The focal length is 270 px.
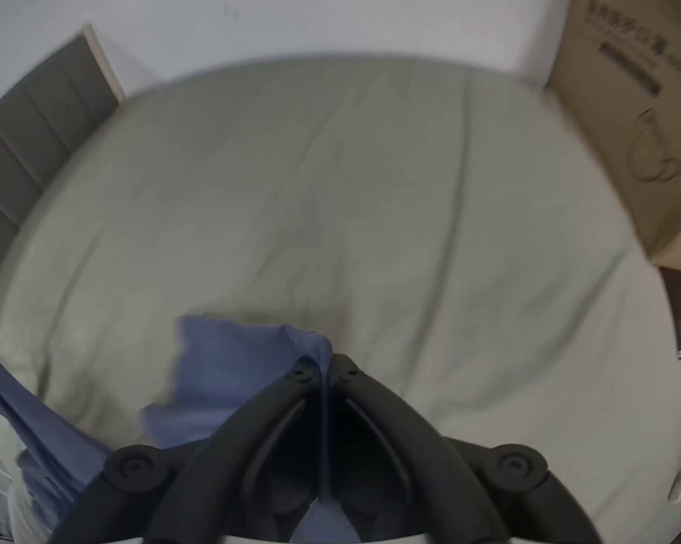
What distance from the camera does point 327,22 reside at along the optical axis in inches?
19.36

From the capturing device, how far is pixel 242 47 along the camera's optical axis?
0.563 m

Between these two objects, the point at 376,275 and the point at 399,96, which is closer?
the point at 376,275

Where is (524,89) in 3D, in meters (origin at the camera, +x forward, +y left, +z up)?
(0.467, -0.479, 0.442)

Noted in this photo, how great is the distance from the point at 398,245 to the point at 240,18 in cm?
77.2

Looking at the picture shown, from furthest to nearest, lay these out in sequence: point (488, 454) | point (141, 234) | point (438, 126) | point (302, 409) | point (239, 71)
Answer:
point (239, 71) → point (438, 126) → point (141, 234) → point (302, 409) → point (488, 454)

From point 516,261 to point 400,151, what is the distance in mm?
216

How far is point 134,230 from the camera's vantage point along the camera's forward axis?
1.064 feet

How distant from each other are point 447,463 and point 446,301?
21.6 centimetres

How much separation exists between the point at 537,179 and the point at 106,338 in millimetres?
640

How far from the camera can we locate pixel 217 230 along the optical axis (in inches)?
12.14

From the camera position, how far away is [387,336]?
24.1 centimetres

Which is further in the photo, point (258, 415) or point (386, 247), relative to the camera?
point (386, 247)

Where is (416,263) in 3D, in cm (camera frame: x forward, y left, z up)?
(27.2, -7.9, 0.8)

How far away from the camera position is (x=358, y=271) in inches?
10.71

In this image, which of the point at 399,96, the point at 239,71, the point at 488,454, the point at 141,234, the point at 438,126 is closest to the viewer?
the point at 488,454

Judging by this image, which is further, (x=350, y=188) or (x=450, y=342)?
(x=350, y=188)

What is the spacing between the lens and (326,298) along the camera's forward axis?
0.858 feet

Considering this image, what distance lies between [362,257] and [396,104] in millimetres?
329

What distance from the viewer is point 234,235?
30.3cm

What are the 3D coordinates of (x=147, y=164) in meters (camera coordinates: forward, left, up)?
(0.403, 0.376, 0.204)

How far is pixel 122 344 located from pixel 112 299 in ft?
0.239

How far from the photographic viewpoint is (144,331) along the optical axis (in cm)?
25.3
